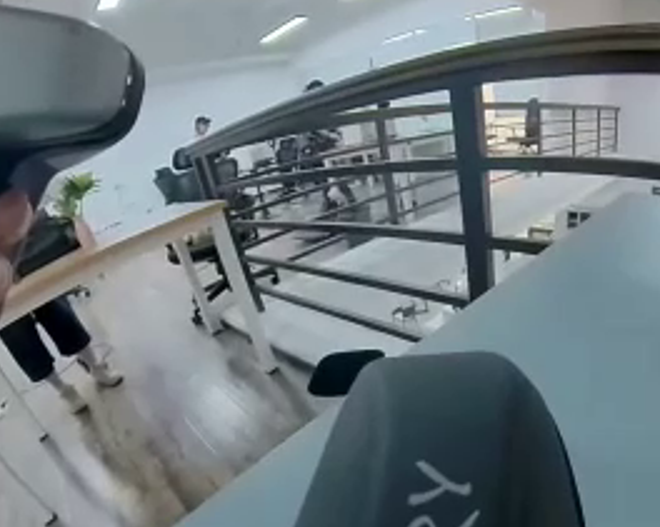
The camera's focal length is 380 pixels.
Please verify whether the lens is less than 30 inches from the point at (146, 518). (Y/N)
N
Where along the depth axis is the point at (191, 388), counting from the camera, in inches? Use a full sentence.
The distance between the lens and the point at (191, 388) is 68.9 inches.
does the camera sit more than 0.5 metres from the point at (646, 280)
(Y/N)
N
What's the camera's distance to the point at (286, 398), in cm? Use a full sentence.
The range from the camera to the point at (286, 398) is 146.7 centimetres.
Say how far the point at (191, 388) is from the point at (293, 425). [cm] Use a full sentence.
A straight line from the point at (191, 388) to the point at (293, 425) would be 69.8 centimetres long.
